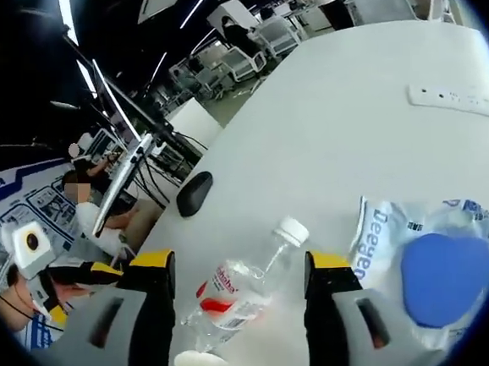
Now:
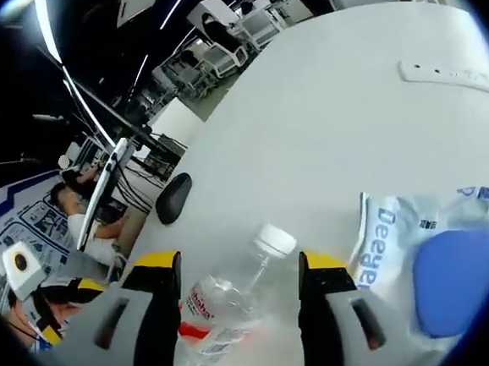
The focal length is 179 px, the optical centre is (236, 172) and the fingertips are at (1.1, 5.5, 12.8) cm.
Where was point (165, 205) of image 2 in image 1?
[186, 200]
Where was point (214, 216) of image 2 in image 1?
[234, 212]
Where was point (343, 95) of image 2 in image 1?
[355, 113]
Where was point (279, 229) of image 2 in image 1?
[296, 221]
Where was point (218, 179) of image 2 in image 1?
[239, 179]
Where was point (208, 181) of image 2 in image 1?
[228, 180]
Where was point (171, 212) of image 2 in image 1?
[191, 207]
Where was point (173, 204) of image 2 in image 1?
[193, 199]
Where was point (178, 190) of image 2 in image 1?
[200, 187]
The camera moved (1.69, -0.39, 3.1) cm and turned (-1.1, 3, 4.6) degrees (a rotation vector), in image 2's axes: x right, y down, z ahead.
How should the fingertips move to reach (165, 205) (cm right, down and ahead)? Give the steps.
Same point in image 1: (186, 200)
Lens distortion: too large to triangulate
Depth by eye ~ 28.4 cm
Right of the camera ~ -12.1 cm
Down from the camera ~ 5.6 cm
From the fingertips = (right, down, depth) - fingertips = (-12.1, 5.6, 28.4) - (1.1, 5.5, 12.8) = (-13.2, 0.1, 15.6) cm
Between the fingers? no
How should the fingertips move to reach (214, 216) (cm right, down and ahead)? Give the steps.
Same point in image 1: (234, 212)
Lens distortion: small
With the camera's turn undone = (234, 212) rotated by (1.1, -3, -4.6) degrees = (228, 209)
Parallax in x = 228 - 214 = 14 px
Pixels from centre = 228 - 236 = -8 px
Depth = (focal length * move right - pixels from centre * move ahead) / parallax = (179 * 1.69 - (-8) * 3.1) / 14 = (302.51 - (-24.8)) / 14 = 327.31 / 14 = 23.4 cm
Right of the camera ~ -3.0 cm
Down from the camera ~ 5.9 cm
From the fingertips = (right, down, depth) - fingertips = (-3.0, 5.9, 23.4) - (1.1, 5.5, 12.8) = (-4.1, 0.4, 10.6) cm
Between the fingers? no
